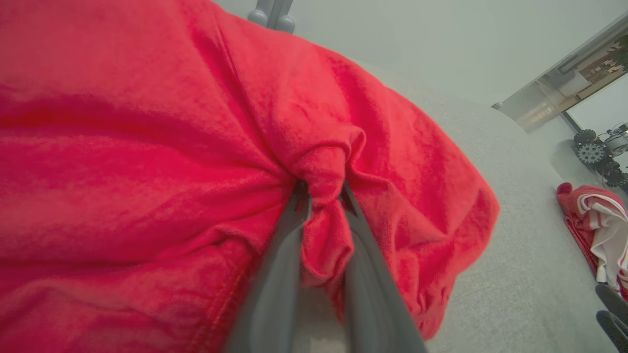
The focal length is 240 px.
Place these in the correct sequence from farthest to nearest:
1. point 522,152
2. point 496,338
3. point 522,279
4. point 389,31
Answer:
point 389,31, point 522,152, point 522,279, point 496,338

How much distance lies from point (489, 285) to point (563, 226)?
0.279 meters

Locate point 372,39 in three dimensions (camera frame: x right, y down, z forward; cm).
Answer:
(14.6, -31.9, 58.0)

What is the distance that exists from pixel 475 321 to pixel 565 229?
0.314 meters

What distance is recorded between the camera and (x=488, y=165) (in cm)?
29.5

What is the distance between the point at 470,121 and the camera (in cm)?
37.1

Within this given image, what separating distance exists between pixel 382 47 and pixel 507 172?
0.433 meters

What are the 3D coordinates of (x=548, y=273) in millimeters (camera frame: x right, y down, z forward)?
(244, 107, 234)

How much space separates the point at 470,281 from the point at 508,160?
272 mm

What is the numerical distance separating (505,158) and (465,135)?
3.52 inches

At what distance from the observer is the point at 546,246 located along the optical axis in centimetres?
26.2

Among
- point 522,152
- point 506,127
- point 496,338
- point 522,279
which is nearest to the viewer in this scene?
point 496,338

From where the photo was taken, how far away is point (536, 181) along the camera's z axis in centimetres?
36.4

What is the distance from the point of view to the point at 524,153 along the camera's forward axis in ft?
1.383

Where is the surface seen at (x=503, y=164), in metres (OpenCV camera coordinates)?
(0.263, -0.007, 0.324)

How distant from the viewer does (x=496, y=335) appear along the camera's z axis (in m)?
0.155

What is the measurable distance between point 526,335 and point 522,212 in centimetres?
15.3

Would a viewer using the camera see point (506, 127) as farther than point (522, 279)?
Yes

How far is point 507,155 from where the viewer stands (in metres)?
0.360

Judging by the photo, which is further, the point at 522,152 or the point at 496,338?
the point at 522,152

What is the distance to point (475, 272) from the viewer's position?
174 mm

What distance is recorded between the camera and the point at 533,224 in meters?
0.271

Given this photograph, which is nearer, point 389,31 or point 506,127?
point 506,127
